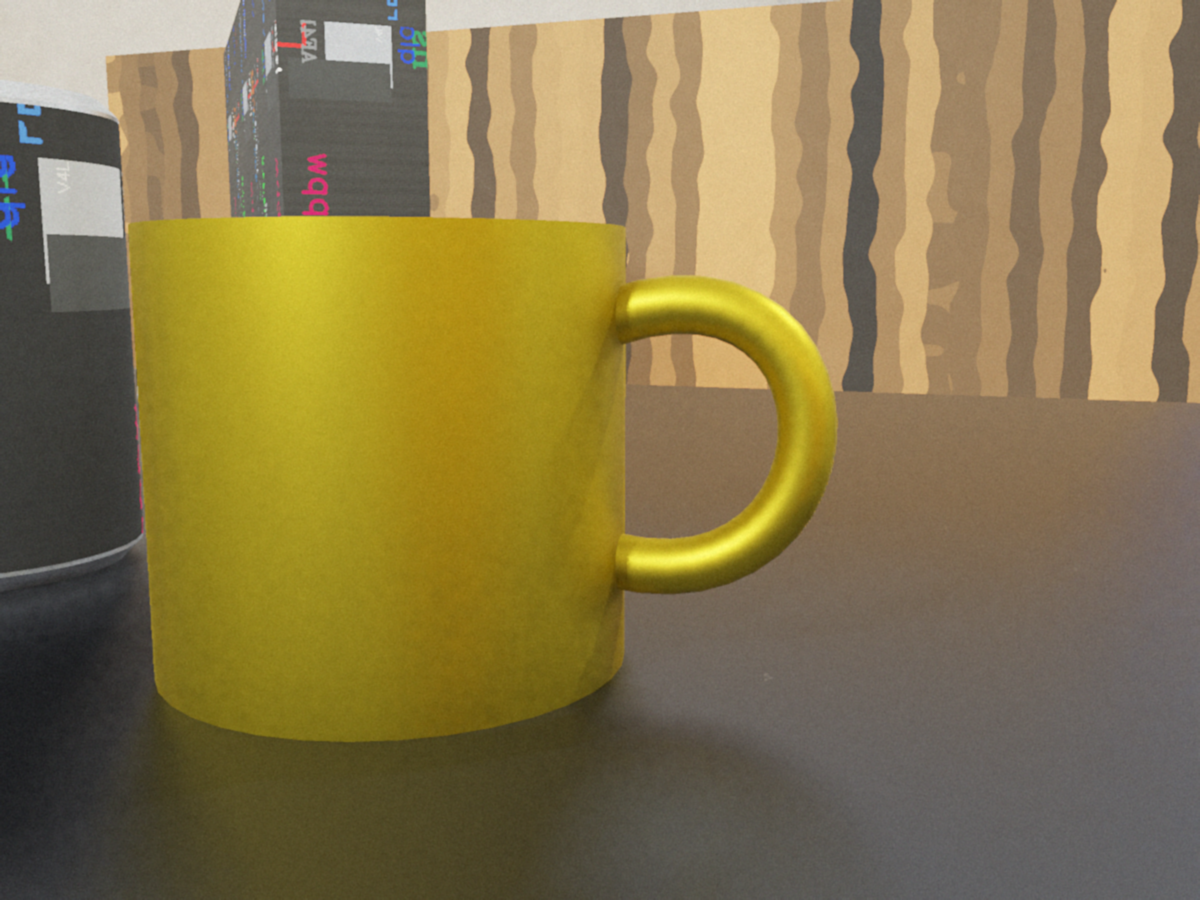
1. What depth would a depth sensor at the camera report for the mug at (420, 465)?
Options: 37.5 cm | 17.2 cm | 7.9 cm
17.2 cm
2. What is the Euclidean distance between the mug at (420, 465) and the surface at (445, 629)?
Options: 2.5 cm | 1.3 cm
2.5 cm
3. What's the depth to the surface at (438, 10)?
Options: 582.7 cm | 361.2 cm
361.2 cm
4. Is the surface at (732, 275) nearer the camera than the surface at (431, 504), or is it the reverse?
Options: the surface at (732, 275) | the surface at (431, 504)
the surface at (431, 504)
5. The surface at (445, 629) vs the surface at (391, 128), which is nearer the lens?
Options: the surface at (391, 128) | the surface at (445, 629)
the surface at (445, 629)
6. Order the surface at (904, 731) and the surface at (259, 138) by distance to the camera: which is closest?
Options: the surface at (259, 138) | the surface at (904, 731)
the surface at (904, 731)
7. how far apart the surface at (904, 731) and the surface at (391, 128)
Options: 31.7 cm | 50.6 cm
31.7 cm
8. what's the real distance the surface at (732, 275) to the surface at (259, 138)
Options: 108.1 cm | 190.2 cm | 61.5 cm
61.5 cm
